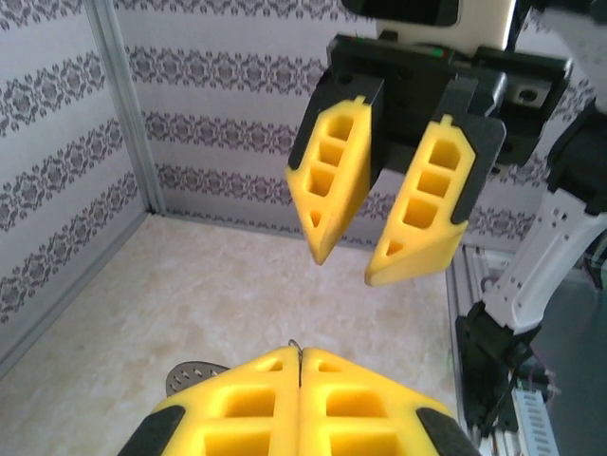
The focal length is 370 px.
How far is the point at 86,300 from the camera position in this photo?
71.5 cm

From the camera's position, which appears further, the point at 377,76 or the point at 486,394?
the point at 486,394

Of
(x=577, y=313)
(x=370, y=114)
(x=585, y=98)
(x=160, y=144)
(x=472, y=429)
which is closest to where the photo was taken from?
(x=370, y=114)

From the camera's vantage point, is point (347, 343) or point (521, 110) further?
point (347, 343)

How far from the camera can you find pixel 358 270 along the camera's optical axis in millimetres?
786

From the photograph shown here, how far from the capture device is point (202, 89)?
77.2 cm

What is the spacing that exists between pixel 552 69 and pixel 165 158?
2.882ft

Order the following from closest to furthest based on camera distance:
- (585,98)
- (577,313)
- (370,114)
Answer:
(370,114), (585,98), (577,313)

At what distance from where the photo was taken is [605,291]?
73.9 centimetres

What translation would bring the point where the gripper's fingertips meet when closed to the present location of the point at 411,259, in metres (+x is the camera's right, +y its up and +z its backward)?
(0.041, 0.024, -0.042)

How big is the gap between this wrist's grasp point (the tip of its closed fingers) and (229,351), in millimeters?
576

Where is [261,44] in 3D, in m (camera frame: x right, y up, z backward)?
(-0.066, 0.346, -0.688)

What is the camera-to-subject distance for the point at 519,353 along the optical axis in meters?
0.507

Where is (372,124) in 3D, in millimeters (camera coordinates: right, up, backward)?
(31, 44, -154)

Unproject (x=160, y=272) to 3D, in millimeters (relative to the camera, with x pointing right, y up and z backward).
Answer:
(-285, -86, -777)

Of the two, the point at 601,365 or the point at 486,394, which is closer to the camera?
the point at 486,394

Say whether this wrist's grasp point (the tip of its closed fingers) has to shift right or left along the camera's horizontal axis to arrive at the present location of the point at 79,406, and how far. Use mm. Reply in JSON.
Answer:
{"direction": "left", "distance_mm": 329}

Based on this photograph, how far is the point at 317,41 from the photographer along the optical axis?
66.1 centimetres

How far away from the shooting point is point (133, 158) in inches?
35.06

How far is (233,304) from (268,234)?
8.65 inches

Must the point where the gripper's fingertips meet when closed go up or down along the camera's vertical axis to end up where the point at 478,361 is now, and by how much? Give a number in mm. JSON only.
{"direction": "down", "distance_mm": 166}

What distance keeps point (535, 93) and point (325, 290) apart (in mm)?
623

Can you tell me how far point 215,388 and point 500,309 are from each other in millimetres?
520

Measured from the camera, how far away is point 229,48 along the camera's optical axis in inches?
27.80

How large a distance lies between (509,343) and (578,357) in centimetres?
23.5

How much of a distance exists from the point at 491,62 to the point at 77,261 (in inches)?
32.82

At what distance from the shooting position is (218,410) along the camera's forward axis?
6.8 cm
